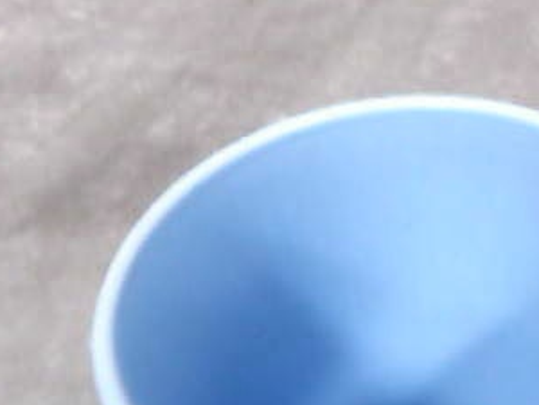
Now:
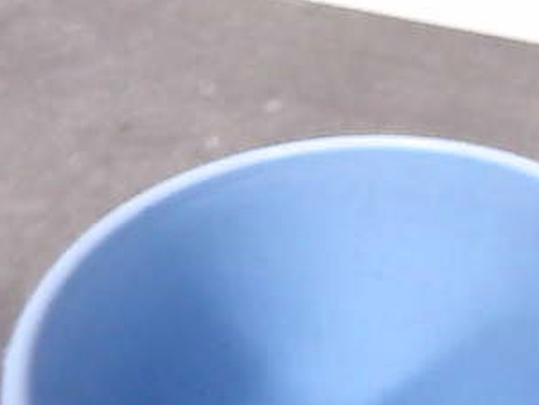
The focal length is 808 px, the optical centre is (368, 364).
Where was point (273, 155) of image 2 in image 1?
moved
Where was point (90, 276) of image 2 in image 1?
moved
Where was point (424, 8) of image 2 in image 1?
out of view
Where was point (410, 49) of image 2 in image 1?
out of view
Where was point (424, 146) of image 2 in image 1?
moved
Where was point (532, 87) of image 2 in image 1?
out of view
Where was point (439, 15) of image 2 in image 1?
out of view
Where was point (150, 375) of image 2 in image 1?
moved
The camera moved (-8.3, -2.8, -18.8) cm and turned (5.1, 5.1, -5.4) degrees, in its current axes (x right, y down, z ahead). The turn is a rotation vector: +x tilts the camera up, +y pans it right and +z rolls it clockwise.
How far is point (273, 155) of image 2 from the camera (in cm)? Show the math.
Match in image 1: it moved, so can't triangulate
Depth by eye: about 10.9 cm
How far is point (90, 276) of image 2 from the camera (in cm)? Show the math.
Match in image 1: it moved, so can't triangulate
Depth by eye: about 9.7 cm
